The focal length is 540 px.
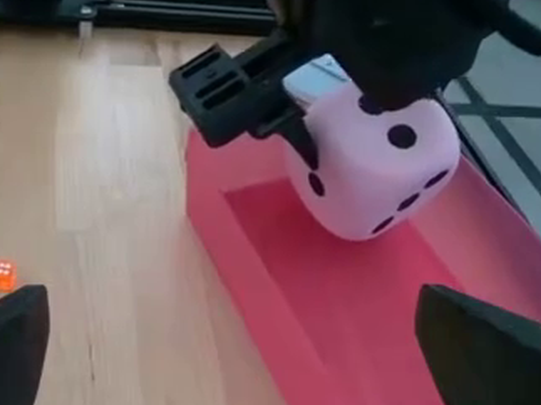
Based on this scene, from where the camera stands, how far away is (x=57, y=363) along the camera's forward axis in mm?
286

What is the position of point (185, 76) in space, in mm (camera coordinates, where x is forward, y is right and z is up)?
(273, -44, 64)

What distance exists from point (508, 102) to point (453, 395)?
241.9cm

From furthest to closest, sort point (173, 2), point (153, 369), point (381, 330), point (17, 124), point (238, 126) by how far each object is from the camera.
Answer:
point (173, 2) → point (17, 124) → point (381, 330) → point (153, 369) → point (238, 126)

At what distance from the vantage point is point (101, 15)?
499 mm

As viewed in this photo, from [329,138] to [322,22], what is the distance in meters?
0.10

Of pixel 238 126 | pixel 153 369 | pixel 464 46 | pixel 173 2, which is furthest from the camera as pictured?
pixel 173 2

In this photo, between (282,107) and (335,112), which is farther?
(335,112)

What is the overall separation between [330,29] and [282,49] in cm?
2.4

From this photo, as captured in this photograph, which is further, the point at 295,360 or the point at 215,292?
the point at 215,292

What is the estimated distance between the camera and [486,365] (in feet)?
0.30

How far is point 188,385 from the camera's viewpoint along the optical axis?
30.1cm

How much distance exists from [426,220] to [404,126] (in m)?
0.12

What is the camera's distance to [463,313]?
9.7 cm

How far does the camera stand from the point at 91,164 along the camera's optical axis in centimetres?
39.0

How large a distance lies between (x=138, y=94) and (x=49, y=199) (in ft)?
0.46

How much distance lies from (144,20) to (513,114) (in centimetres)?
203.5

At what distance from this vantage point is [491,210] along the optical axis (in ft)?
1.26

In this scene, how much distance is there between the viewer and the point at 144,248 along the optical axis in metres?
0.35

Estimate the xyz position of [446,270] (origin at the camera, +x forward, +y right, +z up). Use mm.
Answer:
(415, 125, -49)

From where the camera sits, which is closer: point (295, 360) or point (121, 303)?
point (295, 360)

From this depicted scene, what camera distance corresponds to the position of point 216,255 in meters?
0.35

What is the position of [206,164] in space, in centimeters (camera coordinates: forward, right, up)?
(33.6, -4.0, 2.3)
